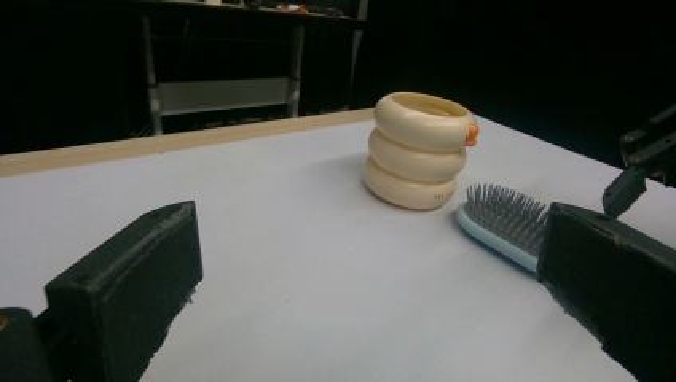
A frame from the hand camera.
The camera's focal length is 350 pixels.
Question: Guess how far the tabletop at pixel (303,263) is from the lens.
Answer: Depth: 271 millimeters.

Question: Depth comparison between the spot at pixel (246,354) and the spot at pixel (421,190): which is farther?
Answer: The spot at pixel (421,190), I'd say.

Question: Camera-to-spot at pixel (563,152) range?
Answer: Somewhere near 601 millimeters.

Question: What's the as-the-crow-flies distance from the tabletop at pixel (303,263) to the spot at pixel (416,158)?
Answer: The distance is about 145 millimeters.

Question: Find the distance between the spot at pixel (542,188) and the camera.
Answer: Around 459 millimeters.

